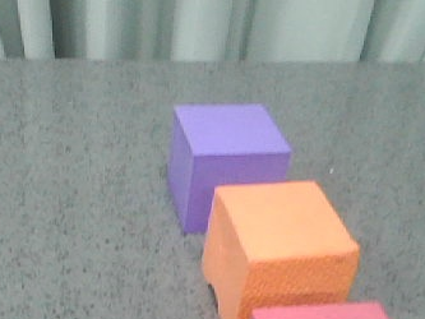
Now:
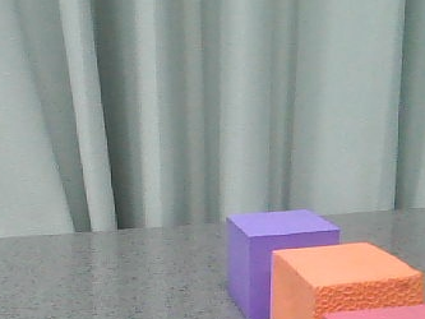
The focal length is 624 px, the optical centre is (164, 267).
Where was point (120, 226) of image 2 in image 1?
[58, 51]
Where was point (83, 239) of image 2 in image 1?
[14, 71]
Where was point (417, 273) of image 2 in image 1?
[355, 247]
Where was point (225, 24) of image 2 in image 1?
out of view
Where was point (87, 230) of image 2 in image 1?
[19, 54]
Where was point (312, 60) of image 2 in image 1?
out of view
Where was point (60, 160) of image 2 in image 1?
out of view
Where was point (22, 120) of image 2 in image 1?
out of view
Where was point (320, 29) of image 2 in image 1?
out of view
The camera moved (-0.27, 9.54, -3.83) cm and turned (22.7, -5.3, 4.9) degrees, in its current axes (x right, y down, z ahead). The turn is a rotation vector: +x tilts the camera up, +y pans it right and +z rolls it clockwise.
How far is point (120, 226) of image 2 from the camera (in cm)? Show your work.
Match in image 1: (58, 51)
Lens distortion: small
With the camera's turn undone = (58, 51) rotated by (-22.7, 5.3, -4.9) degrees = (115, 314)
Disparity in y = 314 - 226 = 88 px
Pixels from centre = 314 - 267 = 47 px
Depth = (focal length × move down - pixels from centre × move ahead) / disparity = (624 × 9.54 - 47 × (-3.83)) / 88 = (5952.96 - (-180.01)) / 88 = 6132.97 / 88 = 69.7 cm
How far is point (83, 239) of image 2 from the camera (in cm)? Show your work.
Match in image 1: (14, 71)
Lens distortion: small
With the camera's turn undone = (14, 71) rotated by (-22.7, 5.3, -4.9) degrees = (74, 336)
Disparity in y = 336 - 239 = 97 px
Pixels from centre = 336 - 267 = 69 px
Depth = (focal length × move down - pixels from centre × move ahead) / disparity = (624 × 9.54 - 69 × (-3.83)) / 97 = (5952.96 - (-264.27)) / 97 = 6217.23 / 97 = 64.1 cm
